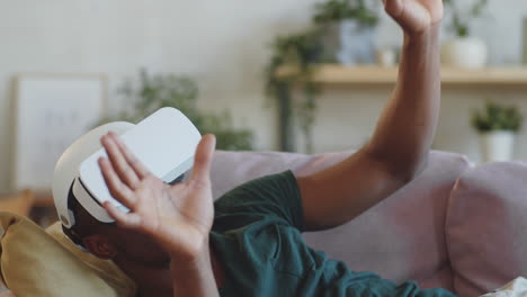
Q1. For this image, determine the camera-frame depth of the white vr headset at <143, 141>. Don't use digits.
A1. one hundred fifty-eight centimetres

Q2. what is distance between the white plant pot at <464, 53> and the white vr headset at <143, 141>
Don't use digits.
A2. one hundred ninety-one centimetres

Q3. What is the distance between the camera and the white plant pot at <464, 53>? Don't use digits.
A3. three hundred twenty-seven centimetres

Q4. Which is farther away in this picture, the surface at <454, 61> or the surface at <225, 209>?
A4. the surface at <454, 61>

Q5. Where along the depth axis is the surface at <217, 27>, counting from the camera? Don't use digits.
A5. three hundred sixty-three centimetres

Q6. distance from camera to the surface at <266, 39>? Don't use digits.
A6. three hundred sixty-one centimetres

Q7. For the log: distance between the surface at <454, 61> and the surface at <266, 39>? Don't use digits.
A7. seventy centimetres

